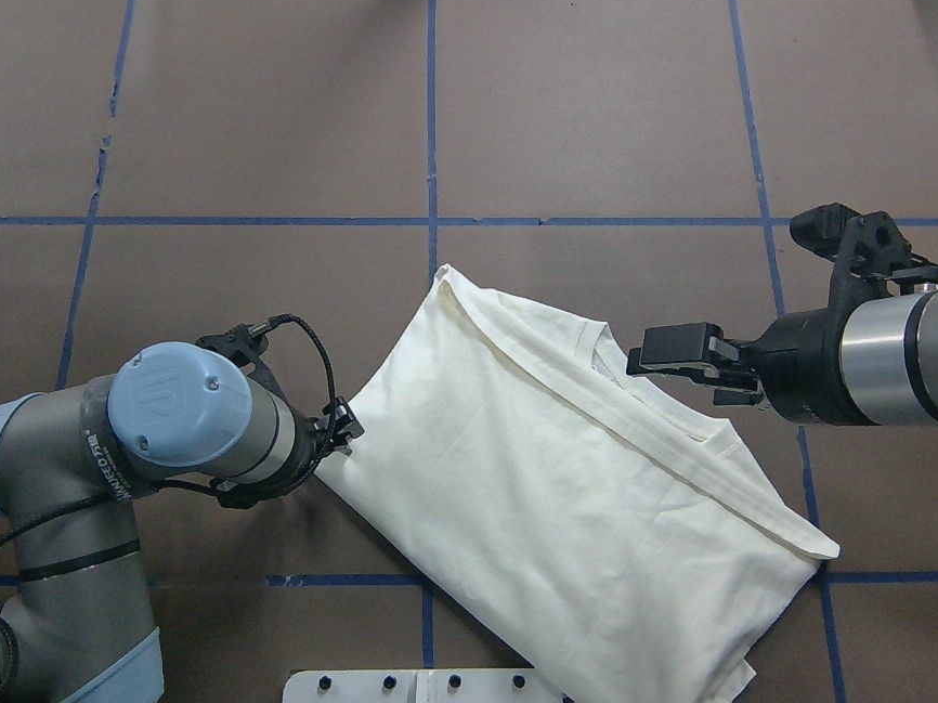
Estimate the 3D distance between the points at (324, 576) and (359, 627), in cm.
6.0
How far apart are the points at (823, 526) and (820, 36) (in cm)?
63.3
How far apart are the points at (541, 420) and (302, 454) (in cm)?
28.7
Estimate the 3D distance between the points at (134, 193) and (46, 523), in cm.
52.4
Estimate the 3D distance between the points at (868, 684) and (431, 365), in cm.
52.4
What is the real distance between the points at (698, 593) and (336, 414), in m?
0.391
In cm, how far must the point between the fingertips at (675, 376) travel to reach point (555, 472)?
22.4
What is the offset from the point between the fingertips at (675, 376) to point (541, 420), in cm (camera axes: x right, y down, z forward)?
-8.4, 6.4, 19.9
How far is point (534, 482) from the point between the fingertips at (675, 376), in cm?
23.1
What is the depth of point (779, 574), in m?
0.742
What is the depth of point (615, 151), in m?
0.936
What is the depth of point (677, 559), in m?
0.754
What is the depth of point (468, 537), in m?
0.760
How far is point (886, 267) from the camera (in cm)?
47.5
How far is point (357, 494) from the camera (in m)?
0.763
